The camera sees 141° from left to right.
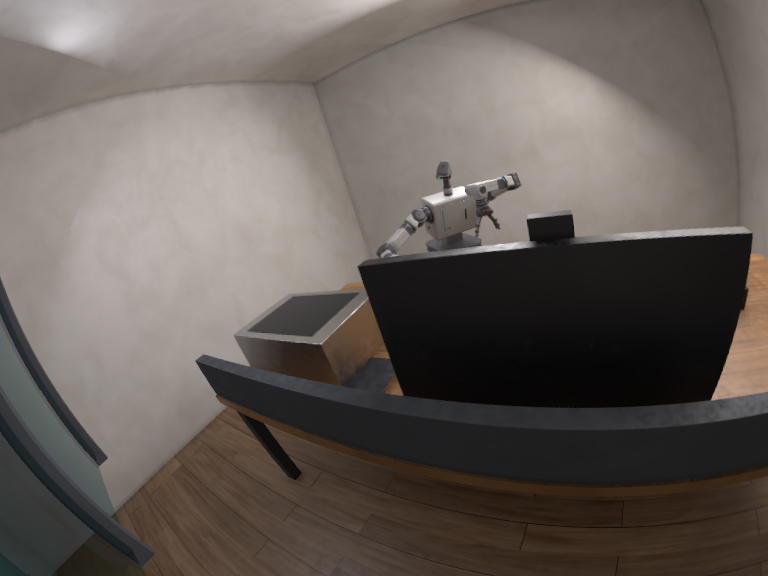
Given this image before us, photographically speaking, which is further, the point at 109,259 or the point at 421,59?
the point at 421,59

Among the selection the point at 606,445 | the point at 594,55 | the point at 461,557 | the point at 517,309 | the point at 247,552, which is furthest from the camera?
the point at 594,55

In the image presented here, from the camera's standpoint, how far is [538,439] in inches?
20.82

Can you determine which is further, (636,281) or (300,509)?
(300,509)

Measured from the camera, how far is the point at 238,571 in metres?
1.020

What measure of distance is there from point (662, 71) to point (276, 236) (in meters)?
4.621

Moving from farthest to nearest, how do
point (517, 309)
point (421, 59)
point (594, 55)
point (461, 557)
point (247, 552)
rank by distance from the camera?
point (421, 59) > point (594, 55) > point (247, 552) > point (461, 557) > point (517, 309)

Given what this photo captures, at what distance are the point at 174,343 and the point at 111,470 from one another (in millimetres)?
1256

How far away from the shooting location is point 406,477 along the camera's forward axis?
1464 mm

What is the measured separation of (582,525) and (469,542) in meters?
0.511

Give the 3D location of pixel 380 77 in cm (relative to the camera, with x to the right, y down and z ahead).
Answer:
(-4.3, -260.7, 324.6)

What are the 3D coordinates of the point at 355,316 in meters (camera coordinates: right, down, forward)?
(-0.116, 0.116, 1.256)

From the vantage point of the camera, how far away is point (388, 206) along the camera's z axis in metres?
4.092

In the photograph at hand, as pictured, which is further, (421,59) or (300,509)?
(421,59)

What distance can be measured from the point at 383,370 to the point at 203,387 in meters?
2.041

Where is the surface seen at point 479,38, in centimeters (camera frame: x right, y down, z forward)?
(104.4, -272.6, 252.0)

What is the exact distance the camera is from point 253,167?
2.919 metres

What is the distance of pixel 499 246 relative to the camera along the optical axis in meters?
0.630

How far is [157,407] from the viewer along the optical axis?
1.944m

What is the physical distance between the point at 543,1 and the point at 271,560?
16.532 feet

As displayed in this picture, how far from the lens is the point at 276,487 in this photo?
157.4 centimetres

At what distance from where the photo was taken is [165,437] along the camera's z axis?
6.392 ft

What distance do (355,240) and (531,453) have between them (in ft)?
13.184
